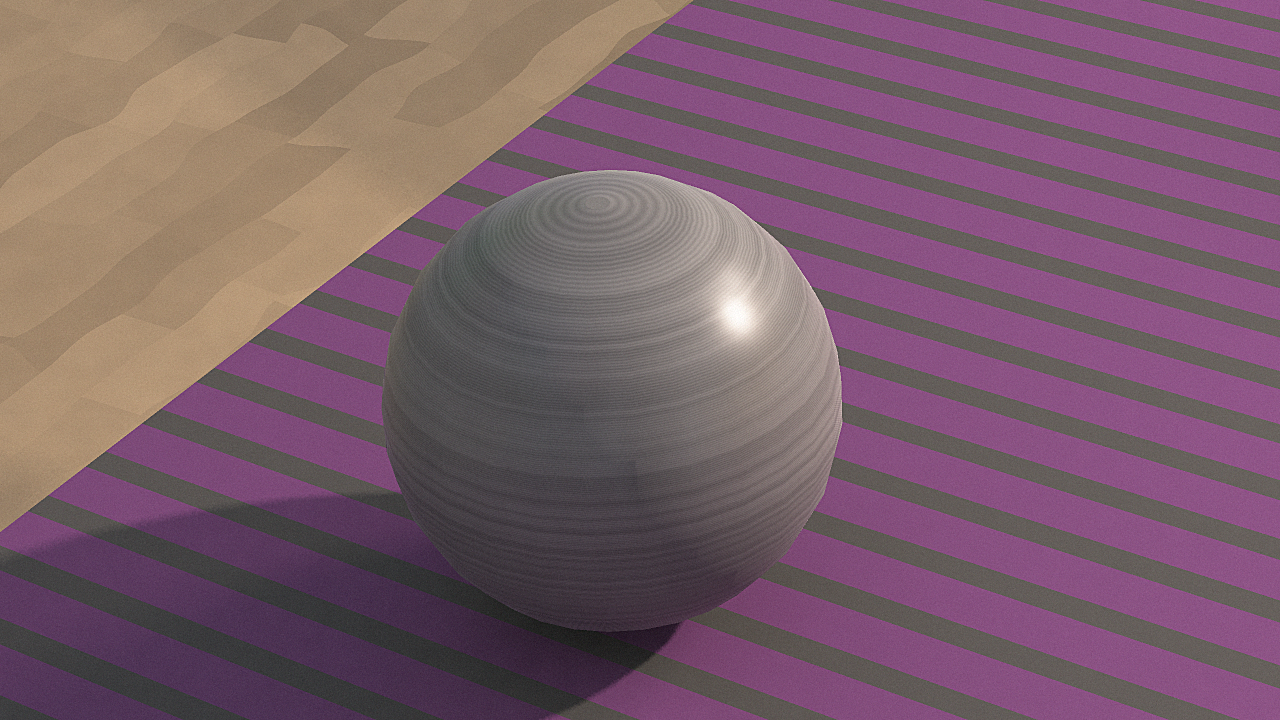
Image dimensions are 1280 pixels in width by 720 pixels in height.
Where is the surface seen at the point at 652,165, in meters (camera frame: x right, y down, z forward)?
(0.002, -0.035, 0.605)

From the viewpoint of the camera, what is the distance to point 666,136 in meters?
0.614

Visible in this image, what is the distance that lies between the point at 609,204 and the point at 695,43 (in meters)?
0.185

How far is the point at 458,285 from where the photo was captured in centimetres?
46.2

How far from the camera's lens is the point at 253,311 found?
1864mm

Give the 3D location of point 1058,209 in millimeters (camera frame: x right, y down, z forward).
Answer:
(74, -26, 584)

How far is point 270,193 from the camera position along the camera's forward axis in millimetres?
1973

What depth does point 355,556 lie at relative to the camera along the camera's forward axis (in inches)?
20.09

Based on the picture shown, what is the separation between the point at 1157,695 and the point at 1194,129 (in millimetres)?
163

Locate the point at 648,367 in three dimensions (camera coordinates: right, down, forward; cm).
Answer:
(0.1, 0.1, 45.0)

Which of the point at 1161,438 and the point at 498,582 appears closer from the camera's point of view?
the point at 498,582

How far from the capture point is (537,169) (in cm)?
60.6

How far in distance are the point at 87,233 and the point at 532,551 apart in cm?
152.3

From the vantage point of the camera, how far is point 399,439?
0.469 metres

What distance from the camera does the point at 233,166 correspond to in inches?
78.85

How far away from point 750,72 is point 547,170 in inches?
1.99

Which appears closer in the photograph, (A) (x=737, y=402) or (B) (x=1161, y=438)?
(A) (x=737, y=402)

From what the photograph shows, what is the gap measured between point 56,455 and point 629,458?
52.86 inches

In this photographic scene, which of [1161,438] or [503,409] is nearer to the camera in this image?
[503,409]

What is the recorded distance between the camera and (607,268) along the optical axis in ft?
1.491
